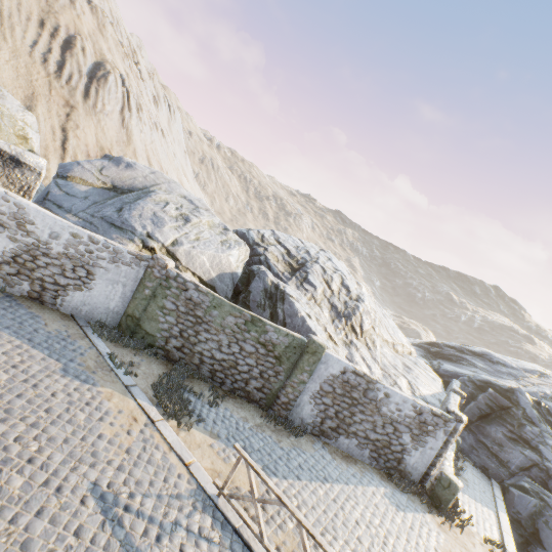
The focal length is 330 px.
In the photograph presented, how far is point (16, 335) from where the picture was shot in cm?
880

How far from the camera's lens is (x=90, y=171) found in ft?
49.1

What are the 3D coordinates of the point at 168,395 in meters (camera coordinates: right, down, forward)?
(-3.19, 3.50, 9.63)

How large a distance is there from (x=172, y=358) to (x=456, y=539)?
11.0 metres

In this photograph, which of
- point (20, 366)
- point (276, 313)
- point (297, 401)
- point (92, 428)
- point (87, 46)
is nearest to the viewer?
point (92, 428)

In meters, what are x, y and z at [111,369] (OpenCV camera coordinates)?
(-4.97, 2.78, 9.68)

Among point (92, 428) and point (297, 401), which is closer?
point (92, 428)

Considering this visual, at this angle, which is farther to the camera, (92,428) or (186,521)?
(92,428)

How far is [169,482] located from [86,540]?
2019mm

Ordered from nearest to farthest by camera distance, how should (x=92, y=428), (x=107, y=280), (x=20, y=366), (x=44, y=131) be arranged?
(x=92, y=428)
(x=20, y=366)
(x=107, y=280)
(x=44, y=131)

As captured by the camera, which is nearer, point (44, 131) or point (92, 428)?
point (92, 428)

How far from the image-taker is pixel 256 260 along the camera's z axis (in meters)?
19.0

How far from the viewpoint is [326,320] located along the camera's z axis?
18293 mm

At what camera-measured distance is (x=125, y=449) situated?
740 cm

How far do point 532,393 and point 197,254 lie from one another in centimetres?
2395

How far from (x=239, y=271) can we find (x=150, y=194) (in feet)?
18.4

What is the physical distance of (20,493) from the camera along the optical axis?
5.45 m

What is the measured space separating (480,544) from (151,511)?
11559 millimetres

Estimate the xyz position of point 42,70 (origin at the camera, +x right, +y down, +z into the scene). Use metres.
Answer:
(-21.30, -18.76, 27.86)

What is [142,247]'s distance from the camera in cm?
1226

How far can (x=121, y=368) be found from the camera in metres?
9.78

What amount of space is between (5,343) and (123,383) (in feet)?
10.4

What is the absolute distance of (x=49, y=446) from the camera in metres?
6.47
